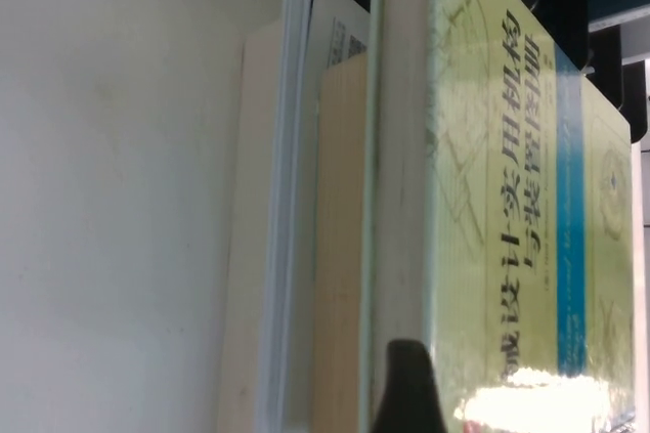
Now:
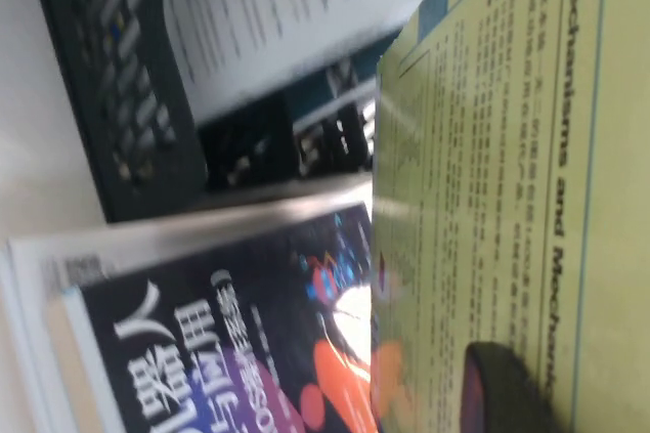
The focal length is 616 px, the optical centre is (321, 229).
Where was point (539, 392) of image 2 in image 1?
on the gripper
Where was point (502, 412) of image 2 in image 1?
on the gripper
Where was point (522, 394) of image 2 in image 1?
on the gripper
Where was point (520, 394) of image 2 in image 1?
on the gripper
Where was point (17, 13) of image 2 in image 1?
out of view
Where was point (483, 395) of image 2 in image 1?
on the gripper
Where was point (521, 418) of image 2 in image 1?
on the gripper
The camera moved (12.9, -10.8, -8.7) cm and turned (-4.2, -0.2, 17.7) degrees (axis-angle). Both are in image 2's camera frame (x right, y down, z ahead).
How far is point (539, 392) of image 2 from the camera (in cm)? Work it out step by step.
In image 1: it moves with the camera, so can't triangulate
Depth ≈ 9.9 cm
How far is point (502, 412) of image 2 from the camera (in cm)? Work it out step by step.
In image 1: it moves with the camera, so can't triangulate
Depth ≈ 8.5 cm
